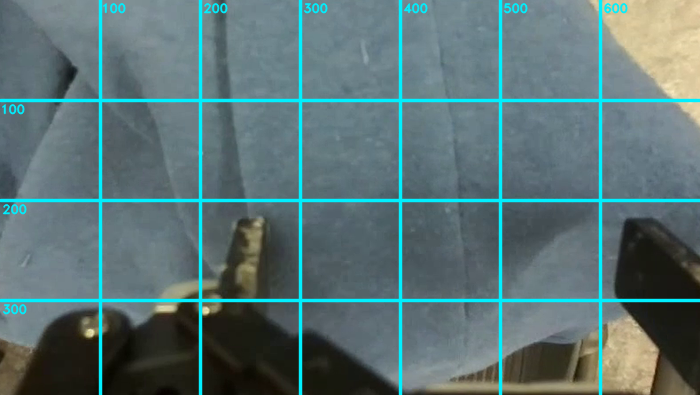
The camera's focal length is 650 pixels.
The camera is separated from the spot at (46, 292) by 21 centimetres.
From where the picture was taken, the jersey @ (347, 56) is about 16 centimetres away.
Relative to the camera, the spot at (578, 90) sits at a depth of 16 centimetres.
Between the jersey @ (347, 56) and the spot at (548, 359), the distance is 71 centimetres.
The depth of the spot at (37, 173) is 19 centimetres.
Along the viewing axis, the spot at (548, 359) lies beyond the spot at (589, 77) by 62 centimetres.
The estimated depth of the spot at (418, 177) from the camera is 16 centimetres.
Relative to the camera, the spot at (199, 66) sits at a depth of 15 centimetres.
